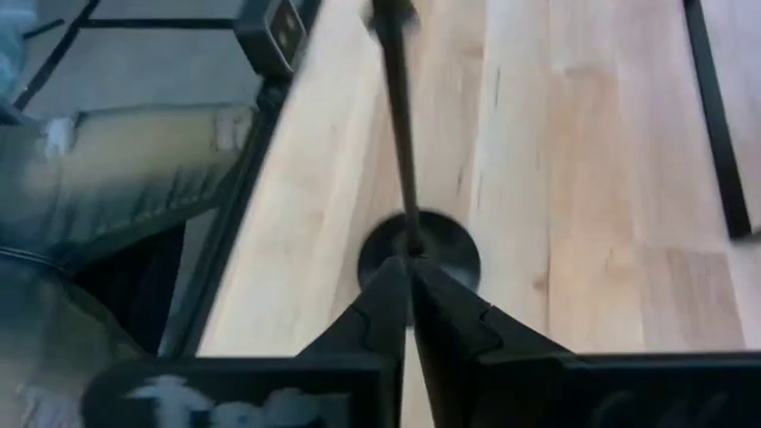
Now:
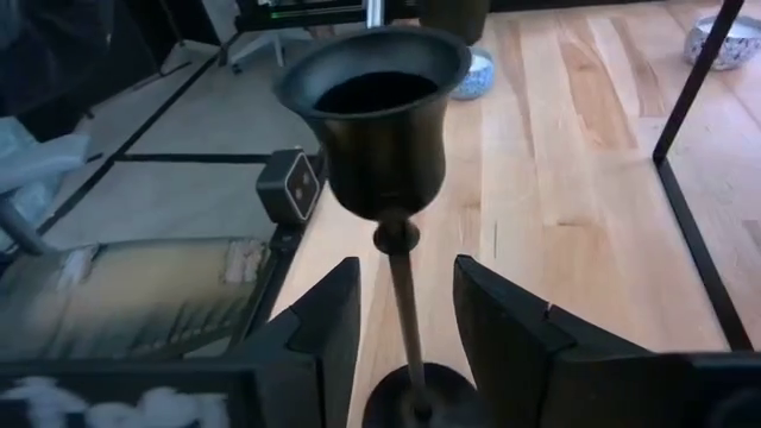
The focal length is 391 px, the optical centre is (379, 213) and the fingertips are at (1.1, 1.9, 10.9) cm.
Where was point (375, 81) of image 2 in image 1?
out of view
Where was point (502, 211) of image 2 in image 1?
[506, 56]
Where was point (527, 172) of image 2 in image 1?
[537, 13]
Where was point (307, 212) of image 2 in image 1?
[292, 63]
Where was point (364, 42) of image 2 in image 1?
out of view
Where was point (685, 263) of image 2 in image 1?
[694, 117]
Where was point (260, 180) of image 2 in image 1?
[238, 22]
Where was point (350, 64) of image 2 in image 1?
out of view
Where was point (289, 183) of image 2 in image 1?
[272, 24]
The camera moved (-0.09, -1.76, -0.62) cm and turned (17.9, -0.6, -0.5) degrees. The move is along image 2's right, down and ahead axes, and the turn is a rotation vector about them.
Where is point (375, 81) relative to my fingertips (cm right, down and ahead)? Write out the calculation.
Same point in image 1: out of view, so can't triangulate
Estimated depth ~ 9.3 cm
Right of the camera = (x - centre x) * depth / focal length = (375 - 379) * 9.3 / 391 = -0.1 cm
Down from the camera = (y - centre y) * depth / focal length = (81 - 213) * 9.3 / 391 = -3.1 cm
Offset = (right, down, depth) - fingertips = (-0.1, -3.1, 9.3) - (1.1, 1.9, 10.9) = (-1.2, -5.0, -1.6) cm
If I closed now, would that point be between the fingertips? no
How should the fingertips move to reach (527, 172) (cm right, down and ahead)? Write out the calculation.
Same point in image 1: (537, 13)
Lens distortion: small, but the parallax is too slight for a reliable depth
Estimated depth ~ 33.0 cm
Right of the camera = (x - centre x) * depth / focal length = (527 - 379) * 33.0 / 391 = 12.5 cm
Down from the camera = (y - centre y) * depth / focal length = (172 - 213) * 33.0 / 391 = -3.5 cm
Offset = (right, down, depth) - fingertips = (12.5, -3.5, 33.0) - (1.1, 1.9, 10.9) = (11.4, -5.4, 22.1) cm
If I closed now, would that point be between the fingertips? no
